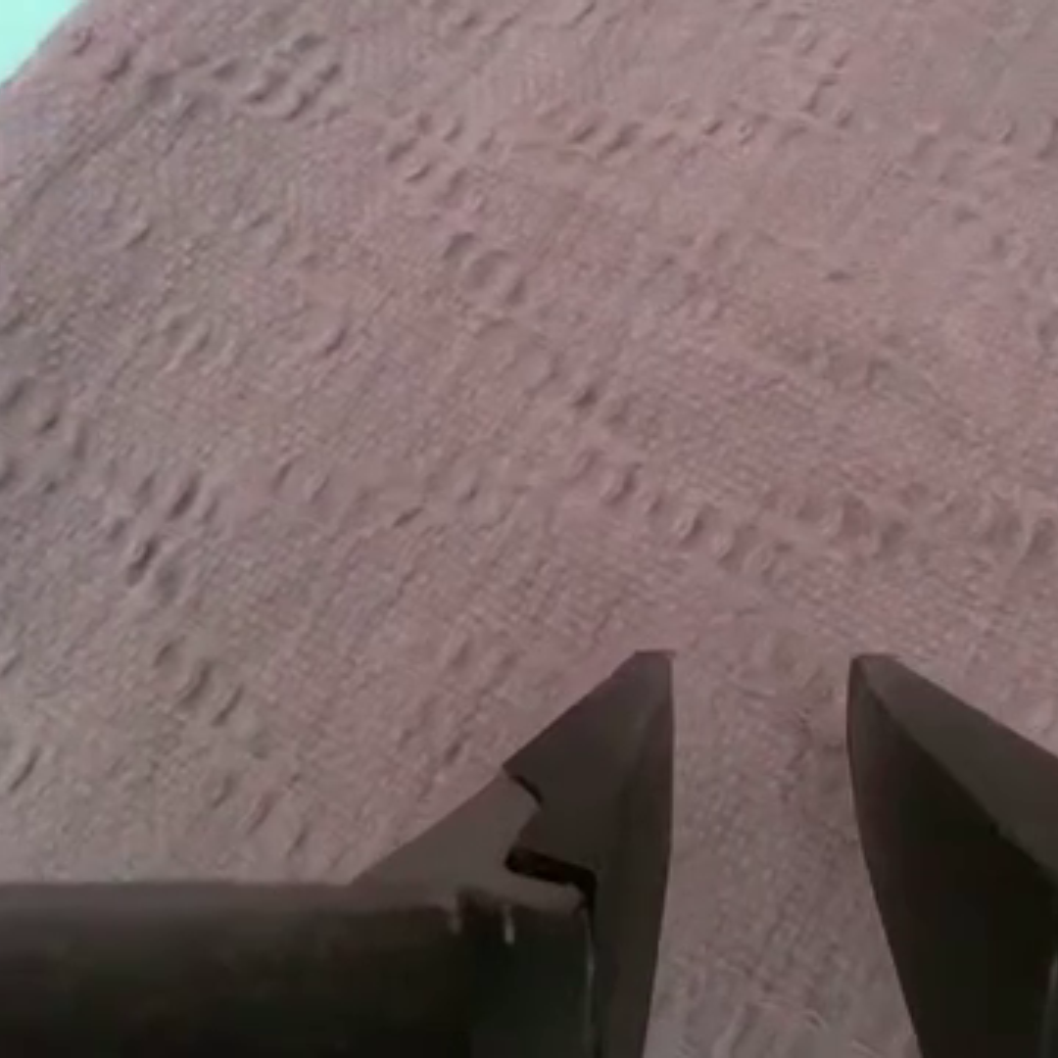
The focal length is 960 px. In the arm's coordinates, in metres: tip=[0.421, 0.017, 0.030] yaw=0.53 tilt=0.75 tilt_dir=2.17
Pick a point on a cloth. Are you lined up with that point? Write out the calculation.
Cloth: at (653, 365)
Where the gripper would land if lowered straight down: (757, 728)
Error right in the image ≈ -0.013 m
Error up in the image ≈ 0.054 m
Image right, in the arm's axes = (cos(yaw), sin(yaw)) = (cos(0.53), sin(0.53)) = (0.863, 0.506)
Image up, in the arm's axes = (-sin(yaw), cos(yaw)) = (-0.506, 0.863)
Move = error right × image right + error up × image up = -0.013 × (0.863, 0.506) + 0.054 × (-0.506, 0.863) = (-0.039, 0.040) m
Target = tip + move = (0.421, 0.017) + (-0.039, 0.040) = (0.382, 0.057) m
Distance to move = √((-0.039)² + 0.040²) = 0.056 m
Lined up (within 0.02 m)? 0.056 ≥ 0.02, so no
